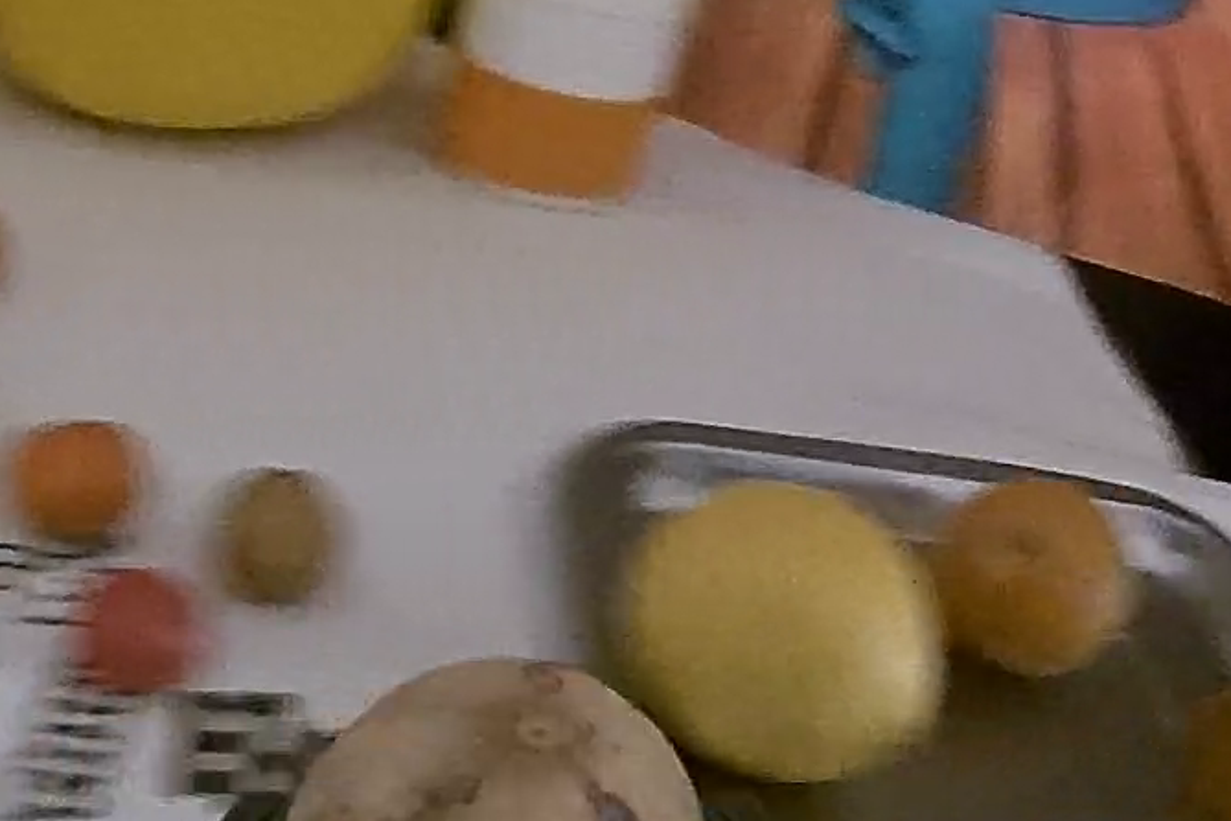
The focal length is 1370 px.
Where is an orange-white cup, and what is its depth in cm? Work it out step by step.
Position in the image: (567, 65)
Endpoints: (456, 14), (670, 77)
Size in pixels = sqrt((670 - 456)^2 + (77 - 14)^2) = 223 px
Actual size: about 7.9 cm
Distance from the camera = focal length * actual size / size in pixels = 1370 * 7.9 / 223 = 48.5 cm
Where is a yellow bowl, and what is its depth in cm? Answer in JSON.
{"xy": [208, 0], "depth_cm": 40.3}
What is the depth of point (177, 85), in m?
0.433
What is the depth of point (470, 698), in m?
0.139
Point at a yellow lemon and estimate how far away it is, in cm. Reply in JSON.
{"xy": [781, 628], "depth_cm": 24.2}
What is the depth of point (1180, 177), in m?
0.827
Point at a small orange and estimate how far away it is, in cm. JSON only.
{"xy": [1035, 575], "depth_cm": 29.0}
